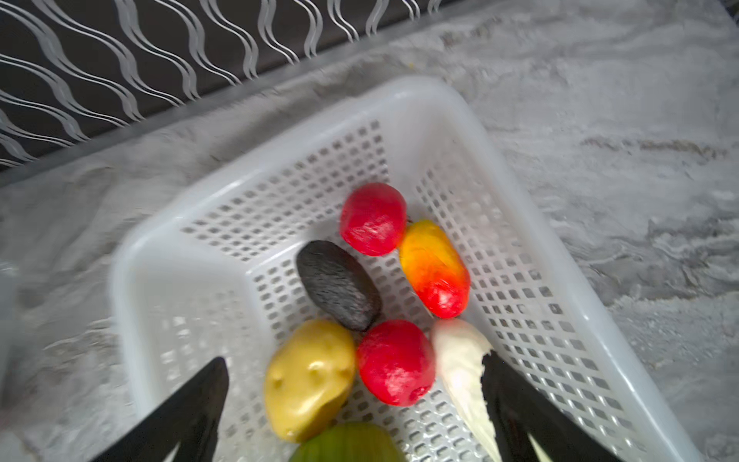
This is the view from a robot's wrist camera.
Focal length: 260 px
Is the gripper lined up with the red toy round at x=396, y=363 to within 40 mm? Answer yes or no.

No

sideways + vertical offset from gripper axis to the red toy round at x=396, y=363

0.030 m to the right, 0.079 m down

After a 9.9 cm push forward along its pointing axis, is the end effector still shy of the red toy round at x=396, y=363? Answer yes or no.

No

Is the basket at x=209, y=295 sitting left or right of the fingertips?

Left

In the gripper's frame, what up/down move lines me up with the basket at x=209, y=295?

0.063 m down

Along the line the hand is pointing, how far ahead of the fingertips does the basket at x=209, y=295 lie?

0.111 m

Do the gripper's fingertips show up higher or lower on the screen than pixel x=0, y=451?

Higher

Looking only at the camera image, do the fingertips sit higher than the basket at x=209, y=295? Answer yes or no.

No

